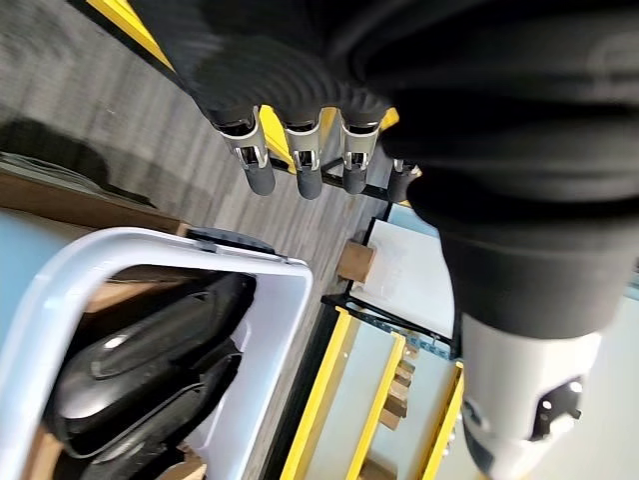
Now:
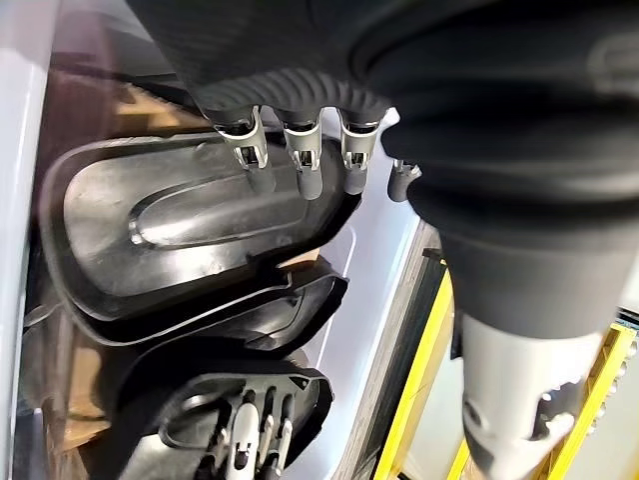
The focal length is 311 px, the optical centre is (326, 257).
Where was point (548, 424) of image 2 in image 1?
on the gripper
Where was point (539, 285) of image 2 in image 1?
on the gripper
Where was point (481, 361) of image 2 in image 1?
on the gripper
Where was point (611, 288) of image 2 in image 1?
on the gripper
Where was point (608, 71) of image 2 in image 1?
on the gripper
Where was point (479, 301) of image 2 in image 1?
on the gripper
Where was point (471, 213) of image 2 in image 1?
on the gripper
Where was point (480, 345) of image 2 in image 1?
on the gripper
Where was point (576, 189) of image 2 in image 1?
on the gripper
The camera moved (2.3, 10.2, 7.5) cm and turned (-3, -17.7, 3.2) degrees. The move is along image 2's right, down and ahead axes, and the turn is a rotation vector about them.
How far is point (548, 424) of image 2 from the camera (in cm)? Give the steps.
Same point in image 1: it moves with the camera, so can't triangulate
Estimated depth ≈ 6.6 cm
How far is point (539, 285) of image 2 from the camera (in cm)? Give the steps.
Same point in image 1: it moves with the camera, so can't triangulate
Estimated depth ≈ 5.2 cm
